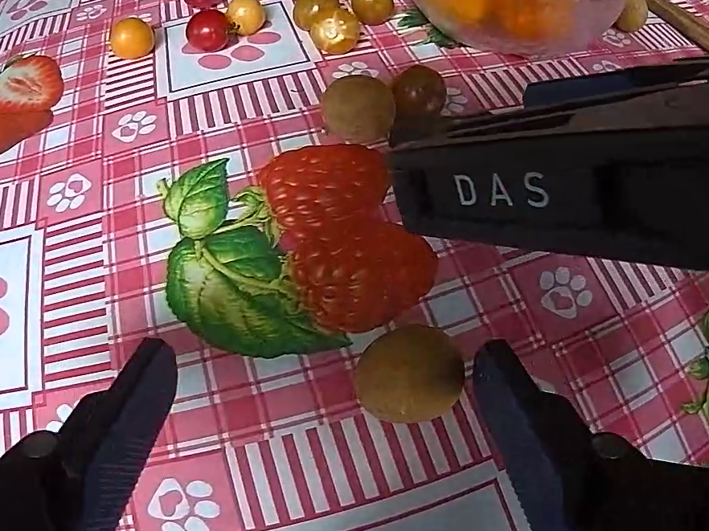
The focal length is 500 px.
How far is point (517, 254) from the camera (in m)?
0.15
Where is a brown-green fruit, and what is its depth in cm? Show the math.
Location: (356, 105)
Endpoints: (321, 109), (395, 109)
Size in pixels = 395 - 321 = 74 px
Physical size ≈ 2.6 cm
Depth = focal length × physical size / size in pixels = 500 × 2.6 / 74 = 17.6 cm
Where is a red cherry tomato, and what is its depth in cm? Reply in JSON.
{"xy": [208, 26], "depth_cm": 21.3}
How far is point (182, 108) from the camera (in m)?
0.20
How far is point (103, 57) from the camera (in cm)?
23.1
